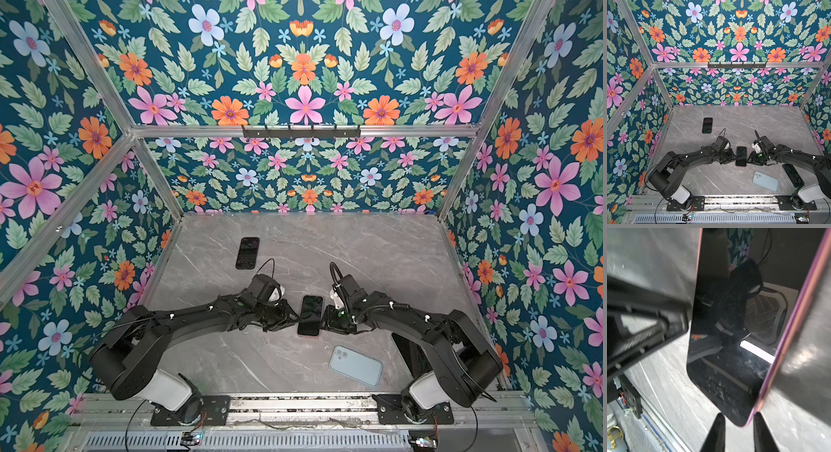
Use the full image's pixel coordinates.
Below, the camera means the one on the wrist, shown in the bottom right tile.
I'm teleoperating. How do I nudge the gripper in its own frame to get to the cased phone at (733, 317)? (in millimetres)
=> 1 to the left, 51 up, 30 forward
